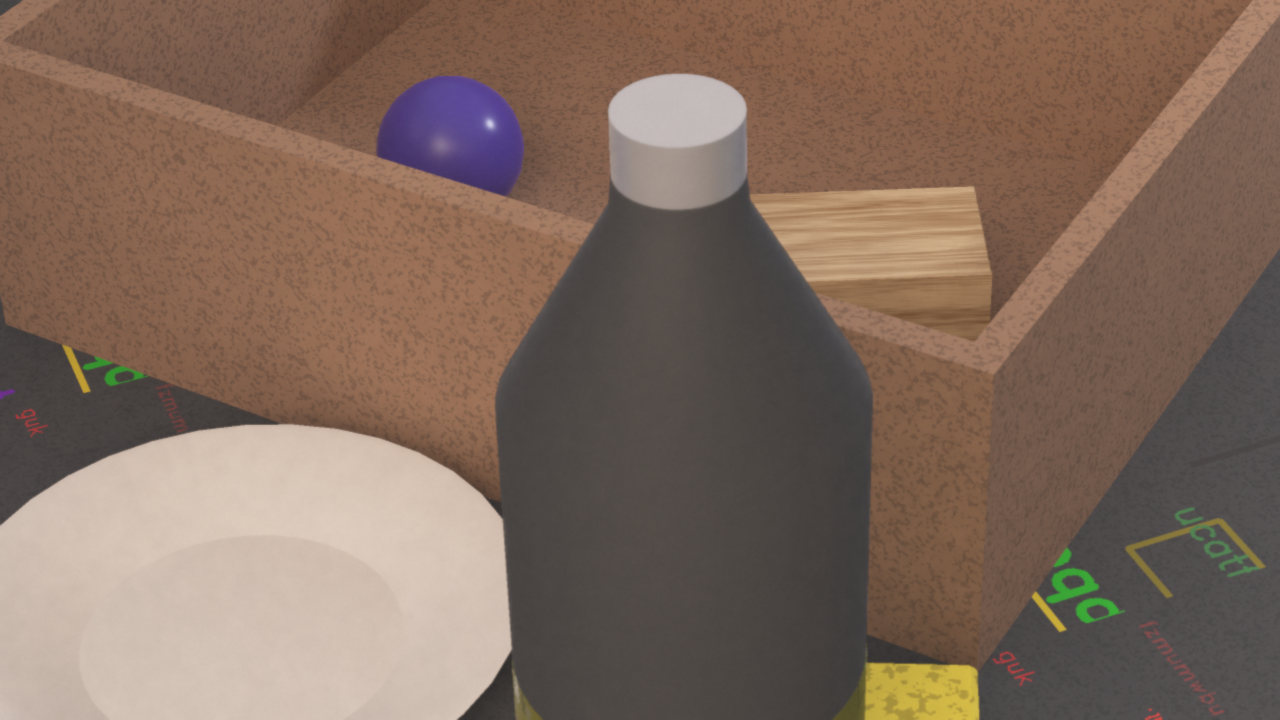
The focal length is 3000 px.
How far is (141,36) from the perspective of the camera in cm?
112.8

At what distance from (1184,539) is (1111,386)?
0.193 feet

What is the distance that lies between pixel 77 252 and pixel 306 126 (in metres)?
0.170

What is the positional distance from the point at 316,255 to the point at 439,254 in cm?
5.4

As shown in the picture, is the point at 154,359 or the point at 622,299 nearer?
the point at 622,299

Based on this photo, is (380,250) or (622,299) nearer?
(622,299)

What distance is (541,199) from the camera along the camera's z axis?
1179mm

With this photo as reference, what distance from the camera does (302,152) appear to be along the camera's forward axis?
3.262ft

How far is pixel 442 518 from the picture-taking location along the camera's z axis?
100.5cm

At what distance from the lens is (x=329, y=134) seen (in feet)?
4.005

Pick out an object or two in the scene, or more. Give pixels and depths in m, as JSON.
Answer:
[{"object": "ball", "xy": [454, 133], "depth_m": 1.129}]

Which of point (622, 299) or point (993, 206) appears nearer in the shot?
point (622, 299)

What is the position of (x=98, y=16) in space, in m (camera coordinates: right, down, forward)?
(-0.199, -0.126, 1.102)

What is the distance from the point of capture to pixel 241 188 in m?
1.016

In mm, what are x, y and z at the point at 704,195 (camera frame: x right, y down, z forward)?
(14, -35, 648)

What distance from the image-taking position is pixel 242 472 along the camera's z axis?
3.377 feet

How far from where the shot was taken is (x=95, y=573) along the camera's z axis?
999 mm

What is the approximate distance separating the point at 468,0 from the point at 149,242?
0.953 feet
